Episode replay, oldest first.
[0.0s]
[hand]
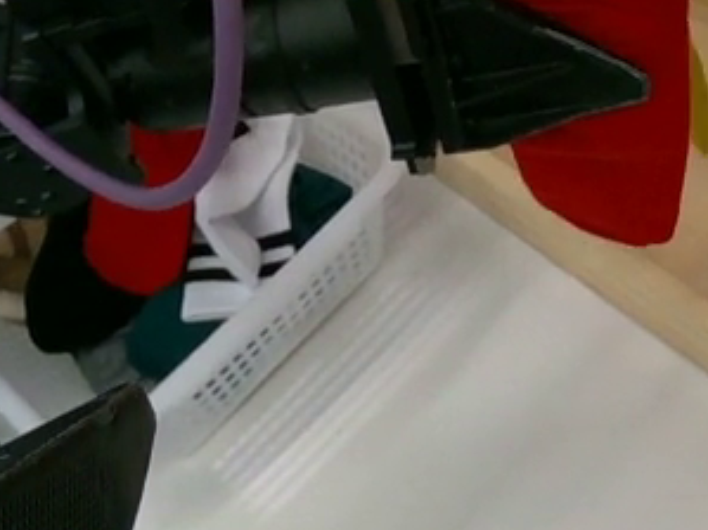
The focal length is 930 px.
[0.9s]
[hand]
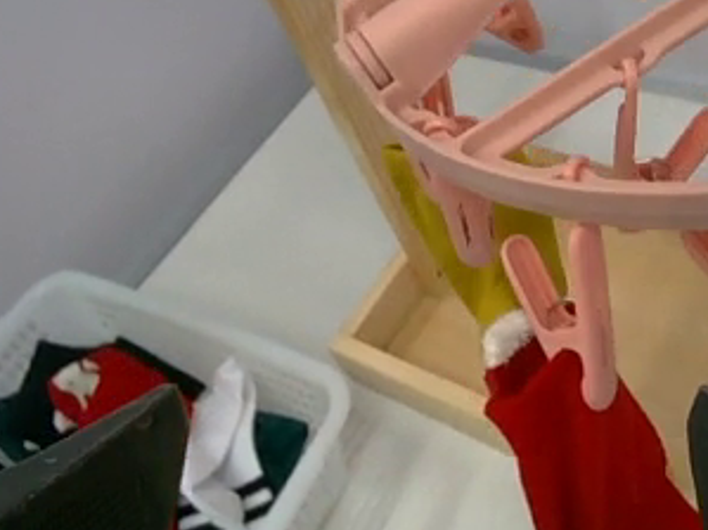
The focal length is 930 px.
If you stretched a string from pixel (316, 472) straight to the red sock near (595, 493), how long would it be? 326 millimetres
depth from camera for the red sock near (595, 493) 290 millimetres
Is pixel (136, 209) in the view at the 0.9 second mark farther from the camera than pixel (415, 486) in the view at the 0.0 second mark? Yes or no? yes
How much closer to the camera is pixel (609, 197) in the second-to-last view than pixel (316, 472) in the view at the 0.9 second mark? 196 millimetres
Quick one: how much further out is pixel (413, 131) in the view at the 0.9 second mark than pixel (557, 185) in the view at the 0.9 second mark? 49 millimetres
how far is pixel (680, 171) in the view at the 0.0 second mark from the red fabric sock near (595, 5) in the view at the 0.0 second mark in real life 88 millimetres
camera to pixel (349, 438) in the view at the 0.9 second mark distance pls 725 millimetres
